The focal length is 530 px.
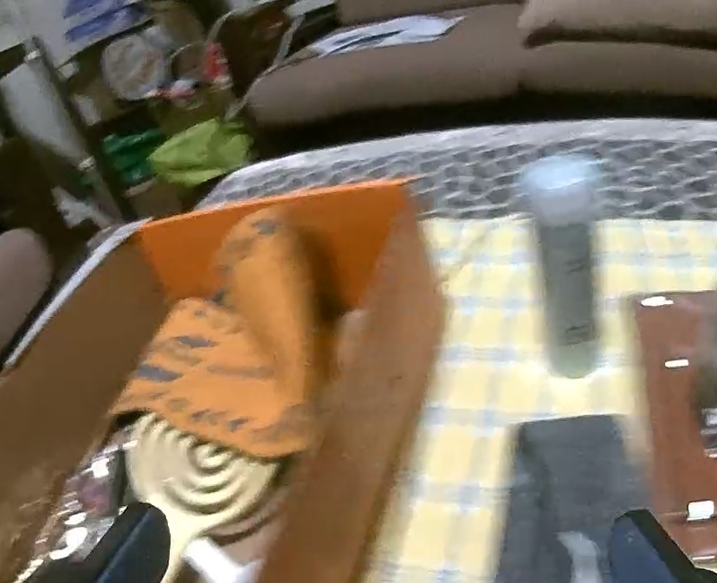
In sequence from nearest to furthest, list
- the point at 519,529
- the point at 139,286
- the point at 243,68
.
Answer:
the point at 519,529 < the point at 139,286 < the point at 243,68

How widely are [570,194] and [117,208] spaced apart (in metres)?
1.356

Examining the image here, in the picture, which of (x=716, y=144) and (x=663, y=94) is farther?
(x=663, y=94)

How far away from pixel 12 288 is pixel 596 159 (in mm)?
933

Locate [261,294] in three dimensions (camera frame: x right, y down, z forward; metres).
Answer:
(-0.049, 0.001, 0.267)

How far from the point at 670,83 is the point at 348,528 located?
0.947 metres

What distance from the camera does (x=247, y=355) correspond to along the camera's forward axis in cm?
34.6

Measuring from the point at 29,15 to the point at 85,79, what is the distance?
360 millimetres

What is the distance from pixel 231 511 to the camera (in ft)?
0.785

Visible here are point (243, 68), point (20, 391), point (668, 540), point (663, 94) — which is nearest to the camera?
point (668, 540)

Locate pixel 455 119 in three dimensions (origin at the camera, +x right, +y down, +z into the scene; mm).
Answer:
(190, -351, 1033)

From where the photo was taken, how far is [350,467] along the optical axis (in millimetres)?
197

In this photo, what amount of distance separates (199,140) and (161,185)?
0.329 m

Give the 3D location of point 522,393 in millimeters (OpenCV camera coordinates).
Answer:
(90, 55, 280)

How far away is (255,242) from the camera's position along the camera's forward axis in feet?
0.899

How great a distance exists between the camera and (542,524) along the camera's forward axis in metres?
0.209

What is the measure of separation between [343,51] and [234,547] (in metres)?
1.079

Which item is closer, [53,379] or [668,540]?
[668,540]

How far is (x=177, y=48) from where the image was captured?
5.081 ft

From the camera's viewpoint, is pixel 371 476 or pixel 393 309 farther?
pixel 393 309

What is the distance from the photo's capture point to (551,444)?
217 millimetres

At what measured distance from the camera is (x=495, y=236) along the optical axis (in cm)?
40.0

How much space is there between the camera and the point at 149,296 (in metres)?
0.412
